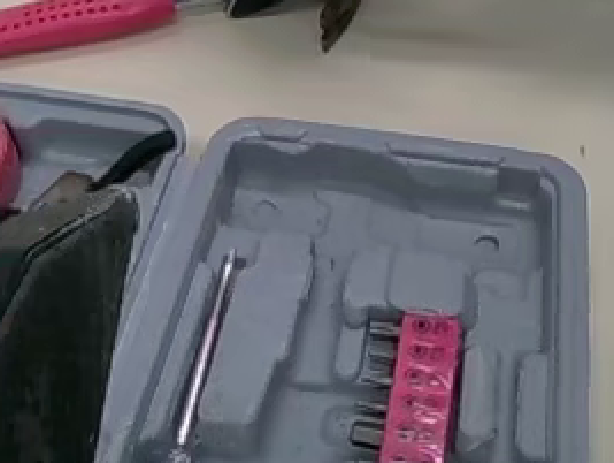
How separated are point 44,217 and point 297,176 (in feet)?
0.68

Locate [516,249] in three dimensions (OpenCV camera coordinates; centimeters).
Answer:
(6.4, 0.5, 27.3)

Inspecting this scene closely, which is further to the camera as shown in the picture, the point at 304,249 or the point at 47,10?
the point at 47,10

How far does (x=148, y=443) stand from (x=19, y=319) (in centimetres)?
17.3

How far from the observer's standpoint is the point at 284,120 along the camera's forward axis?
294 mm

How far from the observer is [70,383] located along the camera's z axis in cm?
8.2

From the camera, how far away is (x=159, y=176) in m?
0.29

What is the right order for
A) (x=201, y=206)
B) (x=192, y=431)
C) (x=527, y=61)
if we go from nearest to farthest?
1. (x=192, y=431)
2. (x=201, y=206)
3. (x=527, y=61)

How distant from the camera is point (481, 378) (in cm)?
24.3

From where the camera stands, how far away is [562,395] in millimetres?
237

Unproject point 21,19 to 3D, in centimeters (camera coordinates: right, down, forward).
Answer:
(-10.4, -7.8, 33.5)

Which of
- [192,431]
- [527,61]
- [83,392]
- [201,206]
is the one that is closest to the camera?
[83,392]

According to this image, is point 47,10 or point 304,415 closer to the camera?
point 304,415

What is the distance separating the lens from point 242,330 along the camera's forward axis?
0.26 m

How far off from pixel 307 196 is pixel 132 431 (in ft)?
0.30

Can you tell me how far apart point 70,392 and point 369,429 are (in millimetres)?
163

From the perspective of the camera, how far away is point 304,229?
281 mm

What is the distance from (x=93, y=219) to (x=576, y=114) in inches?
10.21

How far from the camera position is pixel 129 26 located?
13.42 inches

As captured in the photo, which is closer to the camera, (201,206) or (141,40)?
(201,206)

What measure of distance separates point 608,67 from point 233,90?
0.14 m

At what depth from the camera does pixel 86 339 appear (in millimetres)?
86

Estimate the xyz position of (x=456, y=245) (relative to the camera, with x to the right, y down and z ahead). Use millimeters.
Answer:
(46, 4, 276)
